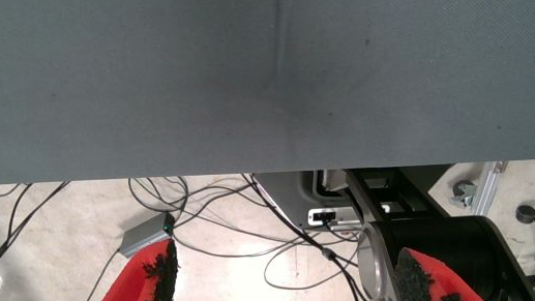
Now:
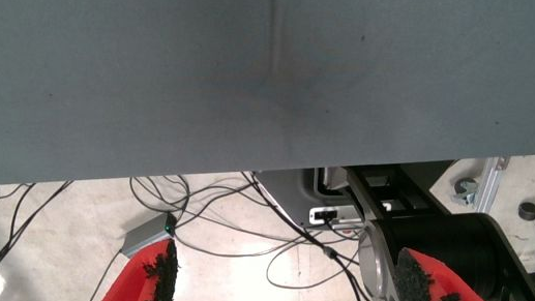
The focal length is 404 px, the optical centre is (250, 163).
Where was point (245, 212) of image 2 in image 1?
[244, 213]
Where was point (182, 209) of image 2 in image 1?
[181, 209]
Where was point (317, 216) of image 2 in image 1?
[315, 217]
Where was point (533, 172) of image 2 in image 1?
[531, 175]
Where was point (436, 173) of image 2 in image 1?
[435, 175]
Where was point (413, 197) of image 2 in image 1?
[412, 199]
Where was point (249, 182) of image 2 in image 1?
[248, 183]
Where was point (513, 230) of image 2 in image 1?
[511, 232]
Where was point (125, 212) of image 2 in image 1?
[124, 212]
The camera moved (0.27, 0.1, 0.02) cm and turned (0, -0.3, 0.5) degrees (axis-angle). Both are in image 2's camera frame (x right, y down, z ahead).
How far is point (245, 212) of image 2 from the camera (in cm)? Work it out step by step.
In image 1: (244, 213)
Lens distortion: small
Without the rotation = (244, 213) rotated by (0, 0.3, -0.5) degrees = (247, 213)
Shift in x = 247 - 245 = 2 px, too small to triangulate
Depth by eye ≈ 148.7 cm
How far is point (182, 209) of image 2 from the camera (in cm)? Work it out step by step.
In image 1: (181, 209)
Lens distortion: small
Without the rotation = (181, 209) rotated by (0, 0.3, -0.5) degrees = (184, 210)
Shift in x = 184 - 182 = 2 px, too small to triangulate
Depth by eye ≈ 146.7 cm
